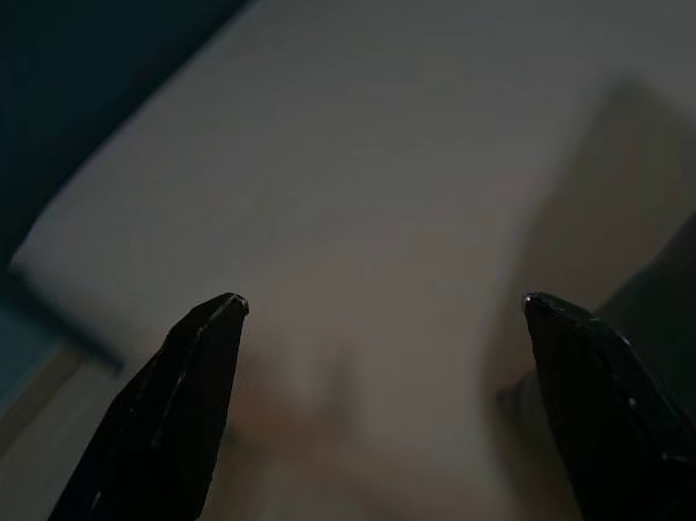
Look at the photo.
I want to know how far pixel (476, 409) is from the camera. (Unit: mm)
about 279 millimetres
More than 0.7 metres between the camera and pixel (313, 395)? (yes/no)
no
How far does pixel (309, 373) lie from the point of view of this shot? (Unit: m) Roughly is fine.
about 0.31 metres
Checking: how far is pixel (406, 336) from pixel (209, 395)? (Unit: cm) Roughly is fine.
about 24 centimetres
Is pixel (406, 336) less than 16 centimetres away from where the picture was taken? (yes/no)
no
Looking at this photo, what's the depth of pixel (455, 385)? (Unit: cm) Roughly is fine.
about 29 centimetres
